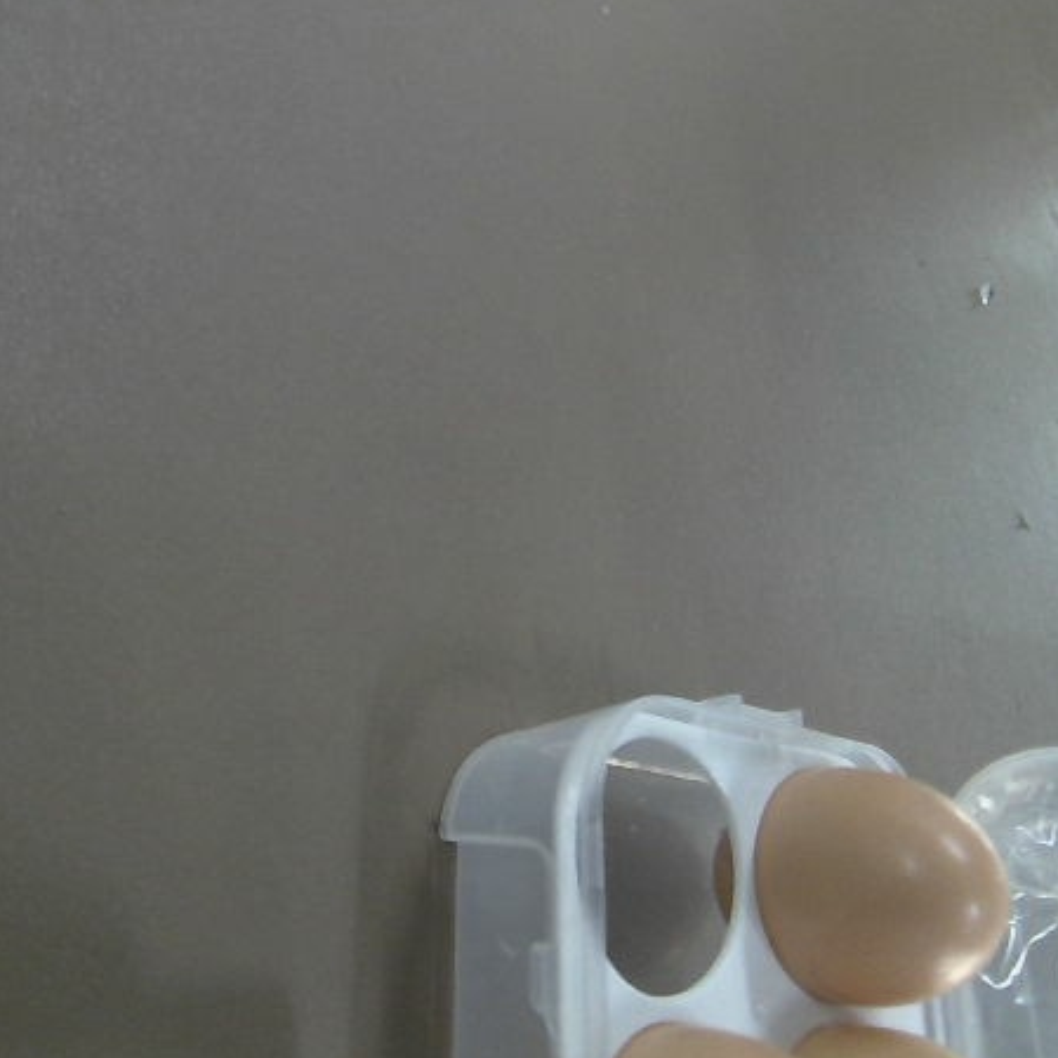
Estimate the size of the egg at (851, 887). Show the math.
Actual span ≈ 4.1 cm
Edge pixels: (757, 887), (1007, 887)
Span in pixels = 1007 - 757 = 250 px
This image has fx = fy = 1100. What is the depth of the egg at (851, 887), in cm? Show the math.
Depth = focal length × actual span / span in pixels = 1100 × 4.1 / 250 = 18.0 cm
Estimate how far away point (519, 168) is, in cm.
25.6
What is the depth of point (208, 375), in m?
0.189
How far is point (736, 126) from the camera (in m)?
0.325
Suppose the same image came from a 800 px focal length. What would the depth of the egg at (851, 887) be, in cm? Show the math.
Depth = focal length × actual span / span in pixels = 800 × 4.1 / 250 = 13.1 cm
